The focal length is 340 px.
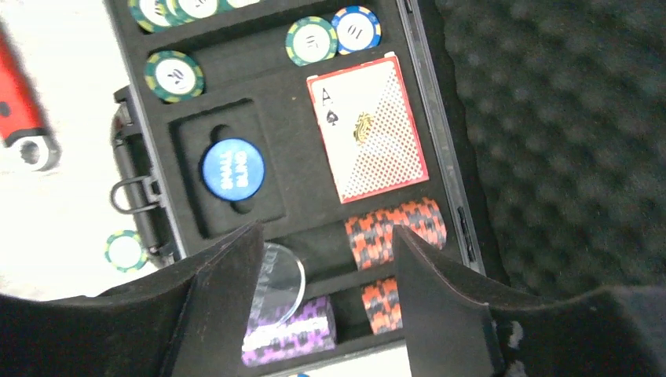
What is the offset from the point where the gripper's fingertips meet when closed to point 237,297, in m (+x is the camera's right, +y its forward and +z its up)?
(-0.028, -0.035, -0.018)

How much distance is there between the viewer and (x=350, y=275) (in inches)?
10.01

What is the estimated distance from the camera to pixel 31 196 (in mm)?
308

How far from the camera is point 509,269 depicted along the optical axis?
0.832 ft

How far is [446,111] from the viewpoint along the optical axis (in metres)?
0.24

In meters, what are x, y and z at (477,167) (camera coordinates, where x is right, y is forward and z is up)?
(0.102, 0.250, 0.014)

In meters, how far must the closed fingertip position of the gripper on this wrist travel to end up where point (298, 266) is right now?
0.12

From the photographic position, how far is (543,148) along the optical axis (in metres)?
0.21

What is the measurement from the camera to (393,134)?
0.789 ft

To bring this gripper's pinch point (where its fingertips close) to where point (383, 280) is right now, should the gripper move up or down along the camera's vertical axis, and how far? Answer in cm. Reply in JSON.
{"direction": "down", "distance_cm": 5.1}

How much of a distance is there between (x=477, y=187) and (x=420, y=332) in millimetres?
175

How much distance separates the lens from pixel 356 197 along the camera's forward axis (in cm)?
24.4

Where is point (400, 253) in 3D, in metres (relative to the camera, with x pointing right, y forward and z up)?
(0.024, 0.133, -0.026)

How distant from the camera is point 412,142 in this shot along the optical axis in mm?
241

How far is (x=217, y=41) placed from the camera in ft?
0.85

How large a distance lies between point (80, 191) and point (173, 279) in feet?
0.98

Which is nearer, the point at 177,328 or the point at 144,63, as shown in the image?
the point at 177,328

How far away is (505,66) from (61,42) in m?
0.36

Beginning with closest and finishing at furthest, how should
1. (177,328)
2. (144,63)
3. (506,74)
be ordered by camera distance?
(177,328) → (506,74) → (144,63)

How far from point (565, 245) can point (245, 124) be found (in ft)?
0.78

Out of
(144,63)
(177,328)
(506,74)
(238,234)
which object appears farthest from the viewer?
(144,63)

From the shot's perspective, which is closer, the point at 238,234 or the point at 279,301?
the point at 238,234

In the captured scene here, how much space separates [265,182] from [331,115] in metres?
0.07

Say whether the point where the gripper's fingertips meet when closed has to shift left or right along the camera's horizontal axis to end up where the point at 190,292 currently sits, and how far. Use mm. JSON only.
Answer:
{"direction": "left", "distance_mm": 29}

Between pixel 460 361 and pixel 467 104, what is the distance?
212 millimetres

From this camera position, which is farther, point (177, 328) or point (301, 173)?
point (301, 173)

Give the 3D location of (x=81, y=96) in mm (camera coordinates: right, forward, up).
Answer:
(-230, 301, 81)
